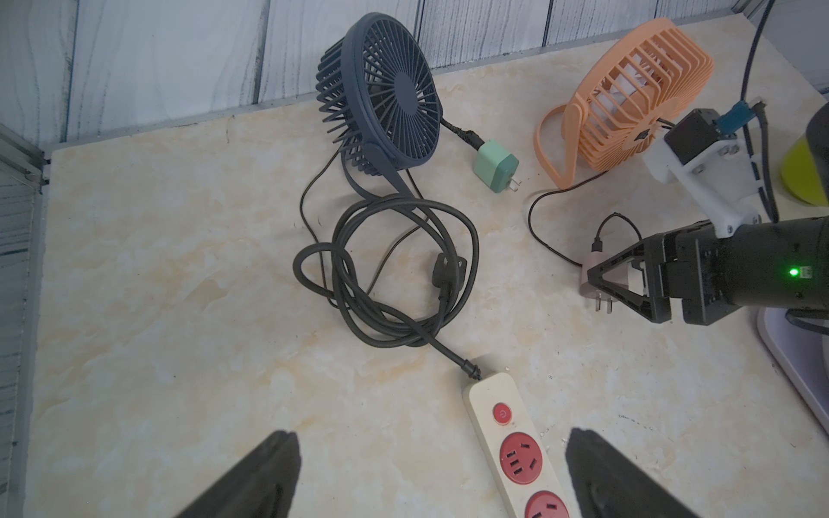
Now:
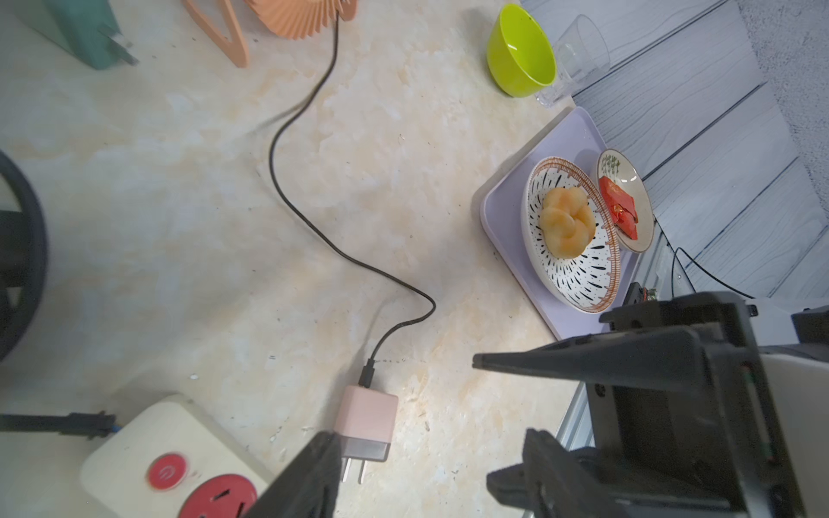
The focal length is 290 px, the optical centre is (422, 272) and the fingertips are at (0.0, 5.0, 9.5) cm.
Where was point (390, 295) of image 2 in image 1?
[645, 367]
